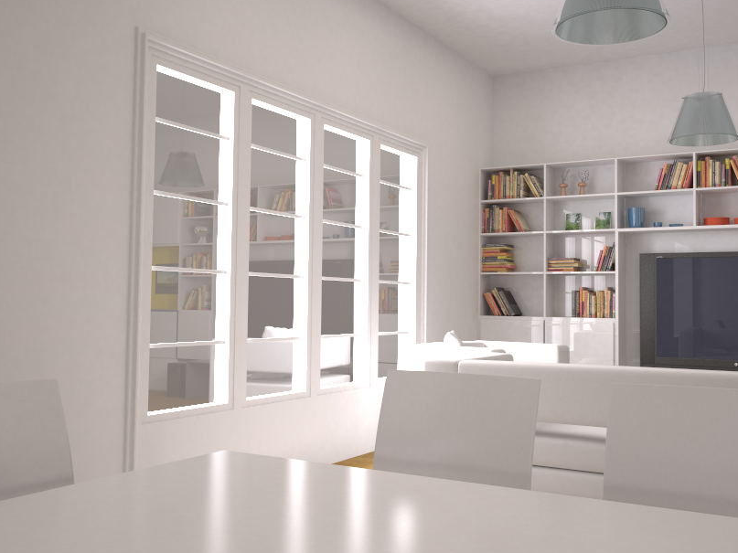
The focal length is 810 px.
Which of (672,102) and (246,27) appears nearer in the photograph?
(246,27)

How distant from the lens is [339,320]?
19.3 ft

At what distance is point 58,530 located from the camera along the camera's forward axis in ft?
4.67

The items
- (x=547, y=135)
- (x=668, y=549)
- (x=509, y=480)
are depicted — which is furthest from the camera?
(x=547, y=135)

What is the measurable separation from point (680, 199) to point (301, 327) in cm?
393

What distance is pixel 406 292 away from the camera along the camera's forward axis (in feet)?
22.3

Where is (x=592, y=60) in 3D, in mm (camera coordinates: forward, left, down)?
(7816, -2162, -2091)

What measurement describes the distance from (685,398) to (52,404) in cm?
158

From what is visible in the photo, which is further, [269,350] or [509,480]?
[269,350]

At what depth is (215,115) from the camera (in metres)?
4.73

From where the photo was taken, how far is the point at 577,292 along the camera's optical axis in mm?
7572

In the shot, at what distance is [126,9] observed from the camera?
4.08 m

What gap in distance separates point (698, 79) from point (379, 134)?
3210 mm

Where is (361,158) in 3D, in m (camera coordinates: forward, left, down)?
(6.17, 0.06, -0.90)

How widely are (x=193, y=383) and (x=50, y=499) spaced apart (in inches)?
116

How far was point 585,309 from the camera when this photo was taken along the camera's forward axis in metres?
7.53

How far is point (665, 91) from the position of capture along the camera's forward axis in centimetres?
754

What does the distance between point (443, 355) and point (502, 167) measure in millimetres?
3021

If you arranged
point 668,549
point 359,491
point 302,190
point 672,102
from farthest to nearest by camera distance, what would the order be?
point 672,102 → point 302,190 → point 359,491 → point 668,549

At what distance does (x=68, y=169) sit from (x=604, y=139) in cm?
552

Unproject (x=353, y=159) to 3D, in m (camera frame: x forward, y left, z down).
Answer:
(6.06, 0.12, -0.88)

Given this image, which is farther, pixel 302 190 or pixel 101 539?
pixel 302 190

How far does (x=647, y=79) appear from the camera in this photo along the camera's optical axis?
7.62m
